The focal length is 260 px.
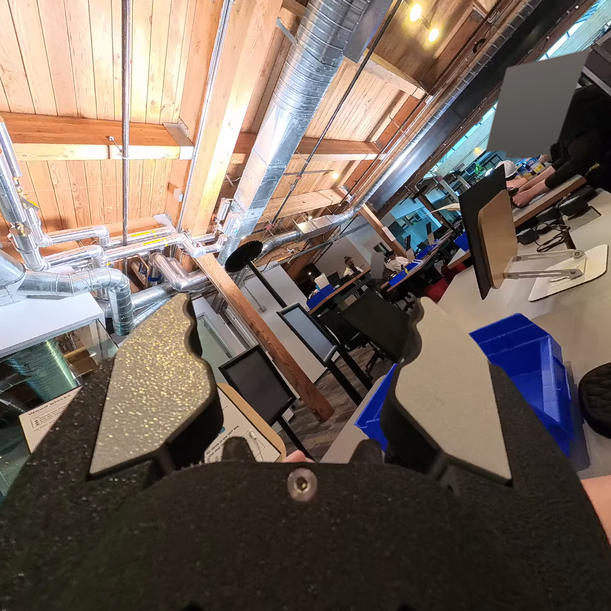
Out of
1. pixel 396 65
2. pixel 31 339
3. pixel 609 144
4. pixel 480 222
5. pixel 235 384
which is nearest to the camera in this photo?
pixel 480 222

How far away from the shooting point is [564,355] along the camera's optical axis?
1.427 feet

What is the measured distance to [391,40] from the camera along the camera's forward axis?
354.0cm

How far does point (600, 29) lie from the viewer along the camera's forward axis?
4123 mm

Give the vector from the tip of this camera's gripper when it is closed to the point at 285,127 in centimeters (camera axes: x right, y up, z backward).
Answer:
(-18.2, 163.4, -221.5)

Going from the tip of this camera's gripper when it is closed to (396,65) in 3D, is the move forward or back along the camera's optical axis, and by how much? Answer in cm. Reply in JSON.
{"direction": "forward", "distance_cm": 390.4}

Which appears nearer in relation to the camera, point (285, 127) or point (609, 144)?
point (609, 144)

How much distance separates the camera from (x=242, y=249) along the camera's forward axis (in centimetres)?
217.3

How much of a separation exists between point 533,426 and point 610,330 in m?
0.558

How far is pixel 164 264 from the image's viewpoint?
10.943 ft

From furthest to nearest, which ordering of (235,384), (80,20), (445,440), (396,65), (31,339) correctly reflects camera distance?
(396,65)
(31,339)
(80,20)
(235,384)
(445,440)

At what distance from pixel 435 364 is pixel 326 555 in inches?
2.37

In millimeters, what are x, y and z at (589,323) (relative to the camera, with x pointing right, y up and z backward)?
(509, -33, -460)

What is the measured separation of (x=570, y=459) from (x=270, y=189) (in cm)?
325.0

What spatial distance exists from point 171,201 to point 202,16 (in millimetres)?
1814

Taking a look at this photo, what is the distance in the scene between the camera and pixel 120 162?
253.6 cm

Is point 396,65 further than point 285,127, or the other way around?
point 396,65

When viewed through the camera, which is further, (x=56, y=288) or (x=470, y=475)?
(x=56, y=288)

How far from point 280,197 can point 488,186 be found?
4.670 m

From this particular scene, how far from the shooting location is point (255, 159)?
2718 millimetres

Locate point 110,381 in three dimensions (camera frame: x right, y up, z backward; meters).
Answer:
(-0.056, -0.022, -0.074)

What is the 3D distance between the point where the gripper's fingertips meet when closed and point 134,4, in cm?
283.2

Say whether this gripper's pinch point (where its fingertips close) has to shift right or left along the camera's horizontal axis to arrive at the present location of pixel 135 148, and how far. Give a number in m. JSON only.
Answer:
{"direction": "left", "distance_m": 1.457}

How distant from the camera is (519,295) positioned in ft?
2.700

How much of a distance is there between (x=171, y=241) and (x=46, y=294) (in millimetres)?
1225

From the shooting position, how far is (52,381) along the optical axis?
3.790m

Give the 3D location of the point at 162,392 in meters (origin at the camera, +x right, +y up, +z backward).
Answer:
(-0.040, -0.024, -0.071)
